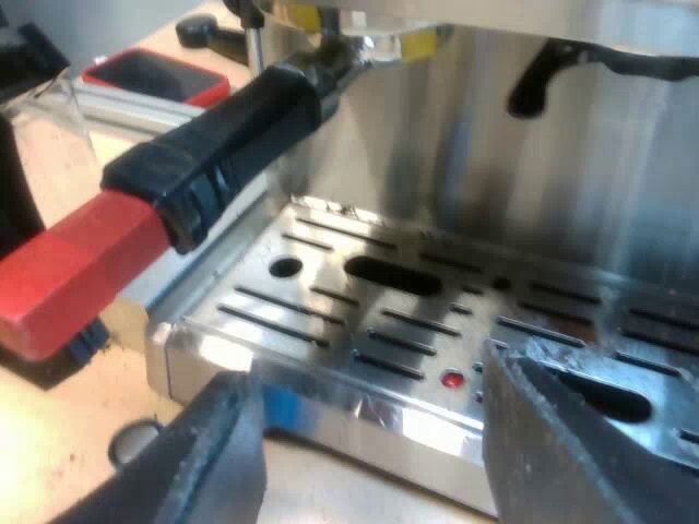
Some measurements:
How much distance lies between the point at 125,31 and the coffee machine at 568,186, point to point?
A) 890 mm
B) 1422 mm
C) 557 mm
C
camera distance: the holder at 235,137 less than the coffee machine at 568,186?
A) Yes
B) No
A
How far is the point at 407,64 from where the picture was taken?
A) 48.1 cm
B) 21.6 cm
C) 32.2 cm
C
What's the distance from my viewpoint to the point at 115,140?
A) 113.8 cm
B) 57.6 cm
B
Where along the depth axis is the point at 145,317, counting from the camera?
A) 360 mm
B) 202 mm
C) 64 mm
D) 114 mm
A
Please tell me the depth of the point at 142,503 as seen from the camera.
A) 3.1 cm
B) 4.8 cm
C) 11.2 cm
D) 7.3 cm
D
